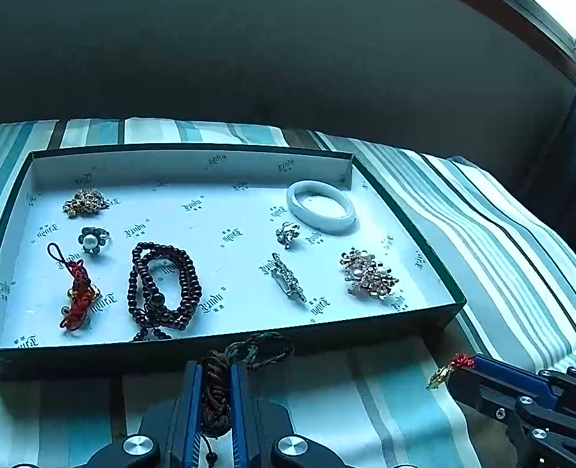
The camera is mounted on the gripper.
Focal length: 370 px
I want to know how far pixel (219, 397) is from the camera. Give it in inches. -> I'd say 4.3 in.
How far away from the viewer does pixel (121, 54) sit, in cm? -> Pixel (121, 54) sits about 58.0 cm away.
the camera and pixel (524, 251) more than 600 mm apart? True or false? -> False.
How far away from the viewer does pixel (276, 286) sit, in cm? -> 26.8 cm from the camera.
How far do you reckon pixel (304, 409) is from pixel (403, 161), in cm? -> That's roughly 47.2 cm.
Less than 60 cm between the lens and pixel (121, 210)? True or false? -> True.
